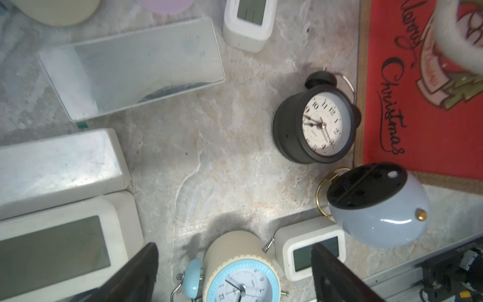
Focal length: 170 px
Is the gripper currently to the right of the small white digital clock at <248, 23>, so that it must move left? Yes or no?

No

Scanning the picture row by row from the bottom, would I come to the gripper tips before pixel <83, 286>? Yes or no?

No

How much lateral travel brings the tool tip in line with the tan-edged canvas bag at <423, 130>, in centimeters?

Right 19.8 centimeters

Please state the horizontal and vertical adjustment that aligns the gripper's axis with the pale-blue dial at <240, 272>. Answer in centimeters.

Right 0.3 centimeters, down 9.6 centimeters

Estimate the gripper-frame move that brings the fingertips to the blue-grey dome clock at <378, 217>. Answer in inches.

Right 5.0 inches, down 1.2 inches, forward 2.0 inches

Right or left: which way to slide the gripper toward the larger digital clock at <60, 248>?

Left

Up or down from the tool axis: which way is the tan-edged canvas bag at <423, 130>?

Up

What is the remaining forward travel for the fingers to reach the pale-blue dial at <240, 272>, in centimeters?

4.4 centimeters

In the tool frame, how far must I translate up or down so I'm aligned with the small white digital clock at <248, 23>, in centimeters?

Up 12.2 centimeters

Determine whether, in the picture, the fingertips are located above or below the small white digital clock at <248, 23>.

Below

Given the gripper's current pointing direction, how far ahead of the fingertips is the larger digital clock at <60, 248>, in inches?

1.2 inches

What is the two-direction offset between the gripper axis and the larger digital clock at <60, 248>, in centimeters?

Left 14.9 centimeters, down 4.2 centimeters

